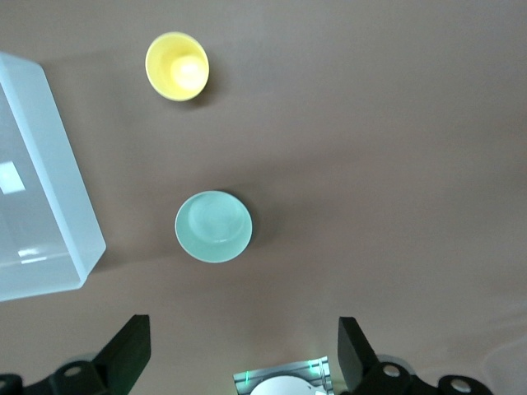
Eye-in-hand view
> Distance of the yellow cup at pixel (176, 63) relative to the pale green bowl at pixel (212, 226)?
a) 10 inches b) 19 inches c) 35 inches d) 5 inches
a) 10 inches
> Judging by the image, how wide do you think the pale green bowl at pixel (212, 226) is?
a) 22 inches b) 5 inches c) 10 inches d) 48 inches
b) 5 inches
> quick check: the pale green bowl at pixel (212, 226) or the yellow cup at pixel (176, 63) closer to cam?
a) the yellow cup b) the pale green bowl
a) the yellow cup
